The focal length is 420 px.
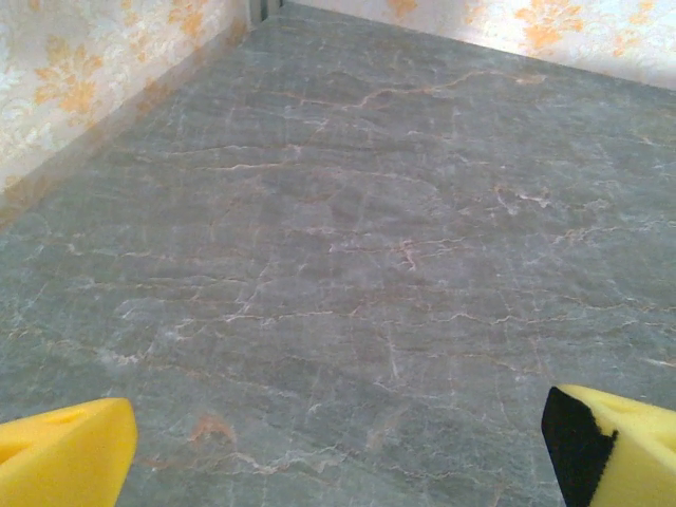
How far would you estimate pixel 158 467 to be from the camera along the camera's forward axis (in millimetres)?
169

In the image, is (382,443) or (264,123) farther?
(264,123)

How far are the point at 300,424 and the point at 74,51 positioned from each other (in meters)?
0.287

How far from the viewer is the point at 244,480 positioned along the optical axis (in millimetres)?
167

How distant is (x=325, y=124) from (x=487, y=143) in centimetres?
12.6

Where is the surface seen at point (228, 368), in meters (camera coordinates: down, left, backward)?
(0.054, 0.049, -0.196)

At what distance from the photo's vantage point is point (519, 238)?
0.850 feet

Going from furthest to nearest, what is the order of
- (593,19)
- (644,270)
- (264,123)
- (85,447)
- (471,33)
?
(471,33), (593,19), (264,123), (644,270), (85,447)

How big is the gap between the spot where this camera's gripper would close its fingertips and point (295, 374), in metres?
0.107

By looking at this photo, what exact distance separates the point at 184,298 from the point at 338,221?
0.101 metres

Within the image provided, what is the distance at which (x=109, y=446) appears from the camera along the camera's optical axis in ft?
0.280

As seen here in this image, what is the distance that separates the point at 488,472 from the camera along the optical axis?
0.571 feet

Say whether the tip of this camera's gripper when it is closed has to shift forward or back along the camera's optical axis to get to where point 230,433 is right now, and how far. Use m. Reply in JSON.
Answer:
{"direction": "forward", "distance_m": 0.085}

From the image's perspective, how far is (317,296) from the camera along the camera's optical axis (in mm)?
224

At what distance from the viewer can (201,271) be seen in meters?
0.230

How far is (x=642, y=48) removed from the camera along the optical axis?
0.377 m

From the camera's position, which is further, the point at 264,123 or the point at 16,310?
the point at 264,123

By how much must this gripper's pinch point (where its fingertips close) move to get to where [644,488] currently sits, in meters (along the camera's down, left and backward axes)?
(0.002, -0.047, 0.029)

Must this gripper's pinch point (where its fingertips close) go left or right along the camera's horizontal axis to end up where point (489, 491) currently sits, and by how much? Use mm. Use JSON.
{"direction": "right", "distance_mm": 63}

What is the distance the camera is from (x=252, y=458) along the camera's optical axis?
172mm

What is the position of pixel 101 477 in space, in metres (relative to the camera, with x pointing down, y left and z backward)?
(0.045, 0.047, -0.083)

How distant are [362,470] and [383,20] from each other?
0.439m

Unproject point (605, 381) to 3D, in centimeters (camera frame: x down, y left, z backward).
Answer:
(6.3, -13.4, -20.2)

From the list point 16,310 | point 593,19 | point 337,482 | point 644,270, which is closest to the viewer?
point 337,482

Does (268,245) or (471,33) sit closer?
(268,245)

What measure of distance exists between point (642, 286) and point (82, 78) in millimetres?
392

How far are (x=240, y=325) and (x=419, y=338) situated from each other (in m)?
0.092
